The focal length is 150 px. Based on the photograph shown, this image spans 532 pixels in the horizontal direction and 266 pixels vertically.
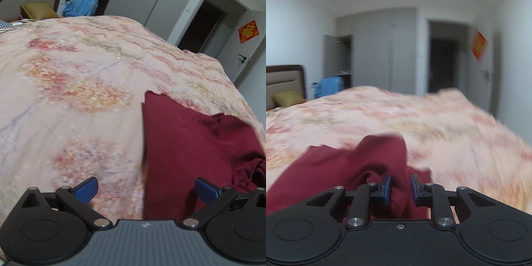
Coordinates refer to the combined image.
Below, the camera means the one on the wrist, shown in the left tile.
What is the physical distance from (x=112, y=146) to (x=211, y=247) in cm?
19.5

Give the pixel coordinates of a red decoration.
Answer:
[249,30]

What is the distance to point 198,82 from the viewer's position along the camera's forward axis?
0.589 metres

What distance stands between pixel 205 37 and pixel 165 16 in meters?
1.990

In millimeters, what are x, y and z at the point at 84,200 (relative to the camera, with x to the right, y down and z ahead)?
(-40, 54, 111)

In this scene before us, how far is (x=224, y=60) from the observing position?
2.121m

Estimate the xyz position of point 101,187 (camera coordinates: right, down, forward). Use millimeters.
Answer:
(-40, 68, 178)

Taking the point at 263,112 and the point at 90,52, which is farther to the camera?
the point at 263,112

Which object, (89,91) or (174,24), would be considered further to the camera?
(174,24)

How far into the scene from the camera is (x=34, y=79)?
247mm

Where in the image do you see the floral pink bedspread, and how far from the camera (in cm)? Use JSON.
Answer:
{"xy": [63, 102], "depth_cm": 24.1}

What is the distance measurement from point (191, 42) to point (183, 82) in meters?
4.014

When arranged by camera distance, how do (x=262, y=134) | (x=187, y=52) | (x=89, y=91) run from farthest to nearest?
1. (x=187, y=52)
2. (x=262, y=134)
3. (x=89, y=91)

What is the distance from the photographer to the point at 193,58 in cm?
116.0

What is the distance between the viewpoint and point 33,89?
0.230m

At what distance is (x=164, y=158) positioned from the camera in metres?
0.186

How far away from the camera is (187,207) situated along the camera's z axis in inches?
5.47

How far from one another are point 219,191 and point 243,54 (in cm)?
256.9

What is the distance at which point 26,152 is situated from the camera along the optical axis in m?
0.159

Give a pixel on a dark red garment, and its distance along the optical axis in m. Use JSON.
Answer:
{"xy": [185, 143], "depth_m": 0.204}
